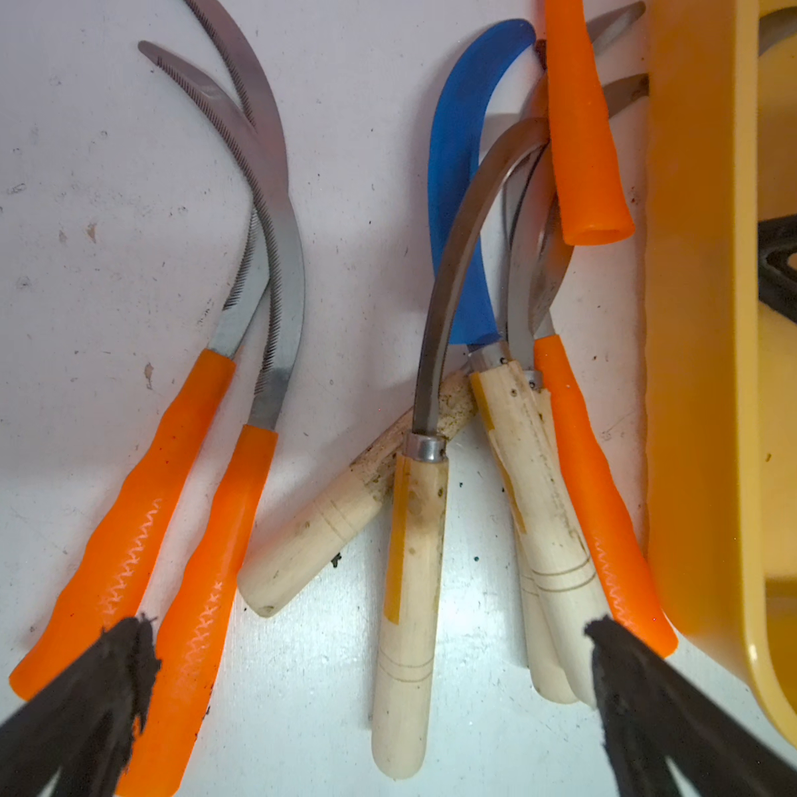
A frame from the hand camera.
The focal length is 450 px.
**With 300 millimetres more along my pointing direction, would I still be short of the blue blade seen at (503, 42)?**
no

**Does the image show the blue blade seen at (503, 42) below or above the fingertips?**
above

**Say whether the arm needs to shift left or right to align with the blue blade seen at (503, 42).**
right

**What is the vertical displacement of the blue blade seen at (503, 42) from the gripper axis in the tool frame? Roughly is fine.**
up 131 millimetres

